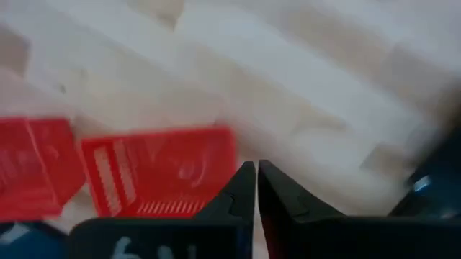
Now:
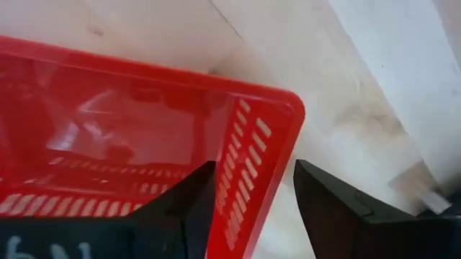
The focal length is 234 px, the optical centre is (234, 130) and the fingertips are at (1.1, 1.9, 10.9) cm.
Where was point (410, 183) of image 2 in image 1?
[383, 163]
